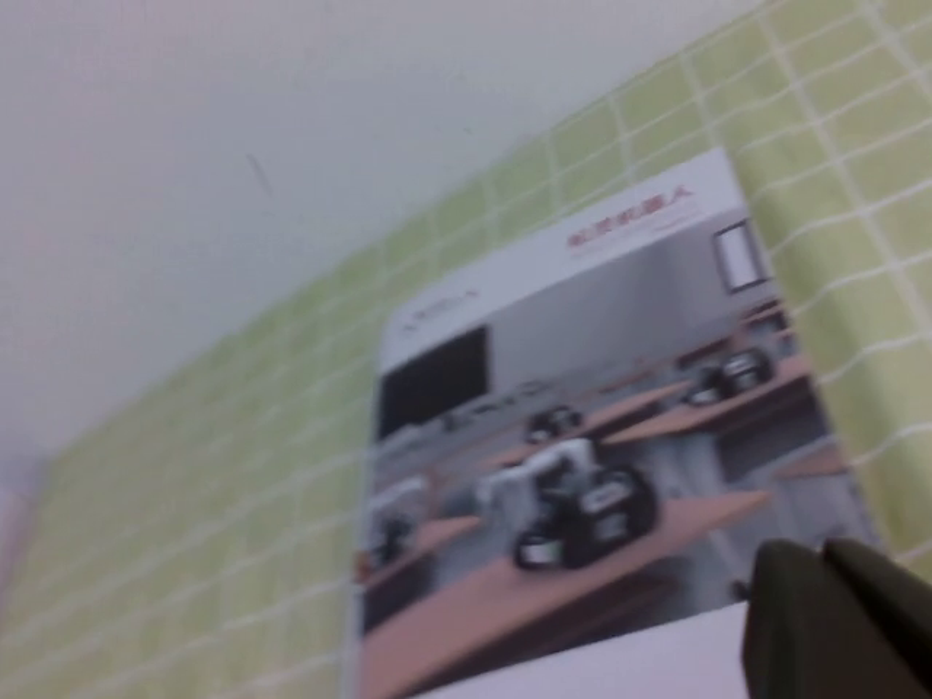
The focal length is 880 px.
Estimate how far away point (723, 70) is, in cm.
50.8
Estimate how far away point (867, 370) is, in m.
0.334
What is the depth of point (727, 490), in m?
0.318
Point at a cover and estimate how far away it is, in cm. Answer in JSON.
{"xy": [600, 425], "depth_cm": 37.2}
